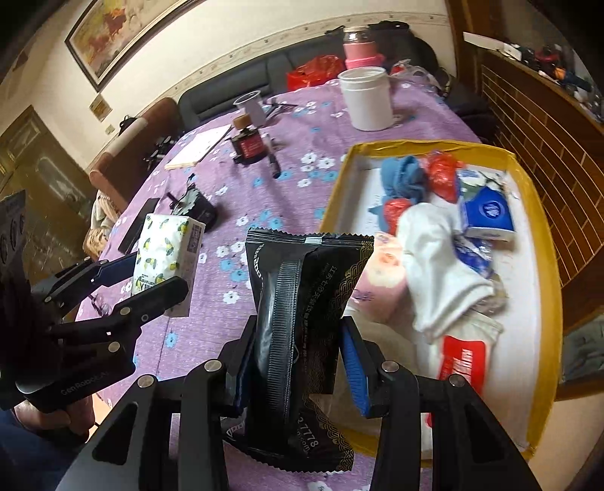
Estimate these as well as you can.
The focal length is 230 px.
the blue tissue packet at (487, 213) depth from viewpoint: 15.3 cm
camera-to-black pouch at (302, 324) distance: 9.3 cm
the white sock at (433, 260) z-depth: 14.3 cm
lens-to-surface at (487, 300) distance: 13.2 cm
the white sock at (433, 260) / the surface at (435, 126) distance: 29.5 cm
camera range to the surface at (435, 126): 28.7 cm
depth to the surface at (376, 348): 9.1 cm
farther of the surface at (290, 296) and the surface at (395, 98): the surface at (395, 98)
